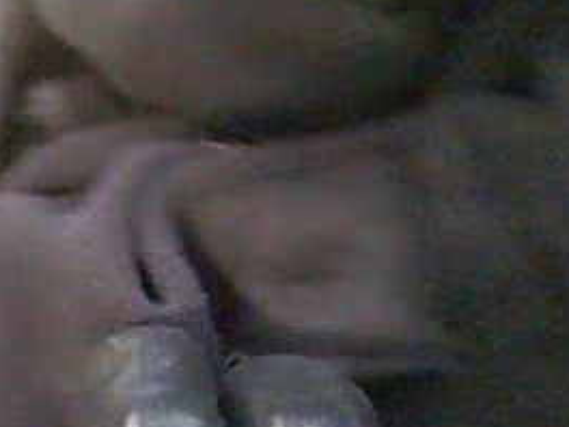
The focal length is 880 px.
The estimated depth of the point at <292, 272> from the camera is 3.8 inches.
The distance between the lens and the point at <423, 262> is 3.7 inches.
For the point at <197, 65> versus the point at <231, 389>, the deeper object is the point at <197, 65>.
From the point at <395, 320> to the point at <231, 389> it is 0.8 inches.
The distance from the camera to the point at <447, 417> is 3.6 inches.
